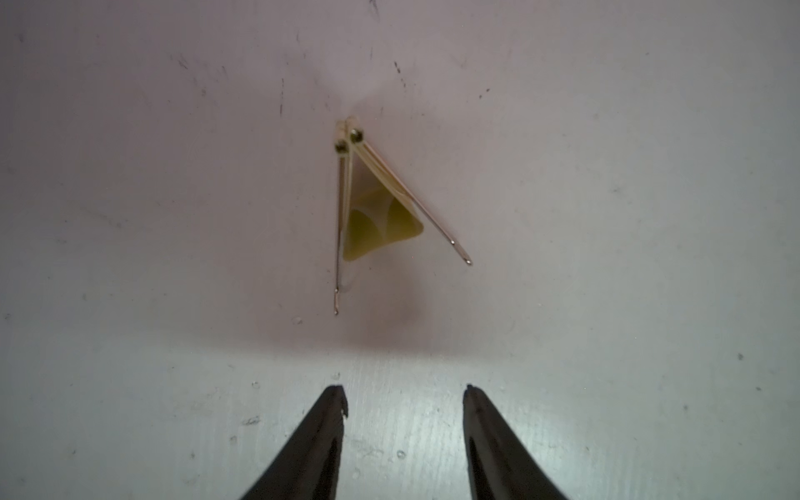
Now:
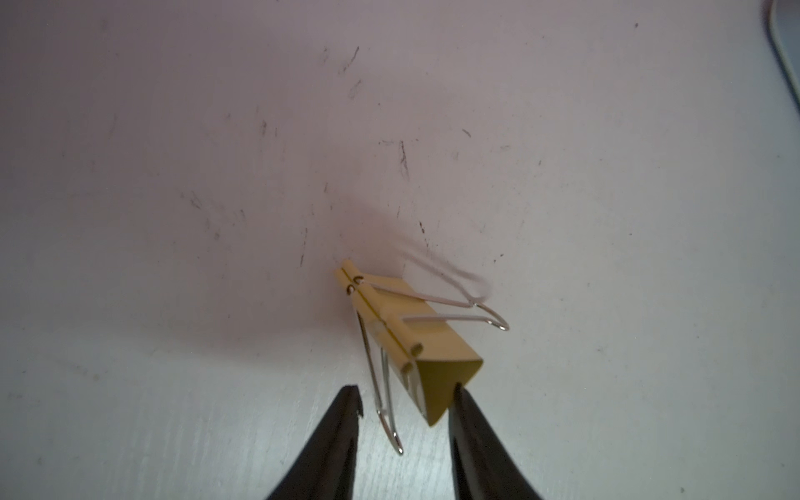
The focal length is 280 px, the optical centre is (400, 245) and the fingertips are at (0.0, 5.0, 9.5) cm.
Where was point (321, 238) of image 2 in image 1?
[298, 88]
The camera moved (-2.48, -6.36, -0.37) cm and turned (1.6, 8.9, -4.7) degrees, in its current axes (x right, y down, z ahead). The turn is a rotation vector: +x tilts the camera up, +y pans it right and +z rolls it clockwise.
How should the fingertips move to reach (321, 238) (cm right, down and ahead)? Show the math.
Match in image 1: (298, 88)
Lens distortion: small
Corrected for the turn = (298, 88) rotated by (-1.6, -8.9, 4.7) degrees = (262, 78)
Parallax in y = 78 - 238 = -160 px
Pixels from centre = 78 - 245 = -167 px
Depth = (focal length * move down - pixels from centre * move ahead) / parallax = (280 * (-6.36) - (-167) * (-0.37)) / (-160) = (-1780.8 - 61.79) / (-160) = -1842.59 / (-160) = 11.5 cm
Right of the camera = (x - centre x) * depth / focal length = (321 - 400) * 11.5 / 280 = -3.2 cm
Down from the camera = (y - centre y) * depth / focal length = (238 - 245) * 11.5 / 280 = -0.3 cm
Offset = (right, down, depth) - fingertips = (-3.2, -0.3, 11.5) - (0.0, 5.0, 9.5) = (-3.2, -5.3, 2.0) cm
Would closing now pinch that exact spot? no
